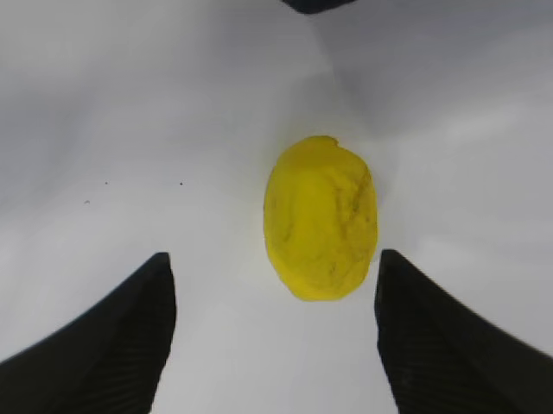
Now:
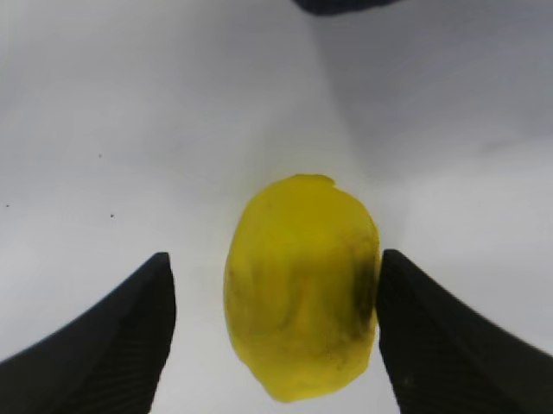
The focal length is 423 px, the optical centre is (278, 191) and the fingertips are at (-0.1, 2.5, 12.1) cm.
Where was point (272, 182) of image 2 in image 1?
[293, 143]
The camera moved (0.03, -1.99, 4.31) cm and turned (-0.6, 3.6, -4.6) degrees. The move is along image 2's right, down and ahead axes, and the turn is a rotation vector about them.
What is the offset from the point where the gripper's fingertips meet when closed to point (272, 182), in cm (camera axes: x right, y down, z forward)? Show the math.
Match in image 1: (293, 143)
Lens distortion: small
Without the rotation = (293, 143) rotated by (0.6, -3.6, 4.6) degrees = (270, 139)
Parallax in y = 139 - 182 = -43 px
Pixels from centre = 139 - 191 = -52 px
Depth = (focal length * move down - pixels from centre * move ahead) / parallax = (423 * (-1.99) - (-52) * 4.31) / (-43) = (-841.77 - (-224.12)) / (-43) = -617.65 / (-43) = 14.4 cm
Right of the camera = (x - centre x) * depth / focal length = (272 - 278) * 14.4 / 423 = -0.2 cm
Down from the camera = (y - centre y) * depth / focal length = (182 - 191) * 14.4 / 423 = -0.3 cm
Offset = (right, down, depth) - fingertips = (-0.2, -0.3, 14.4) - (-0.1, 2.5, 12.1) = (-0.1, -2.8, 2.3) cm
Is that point where the fingertips would close? no
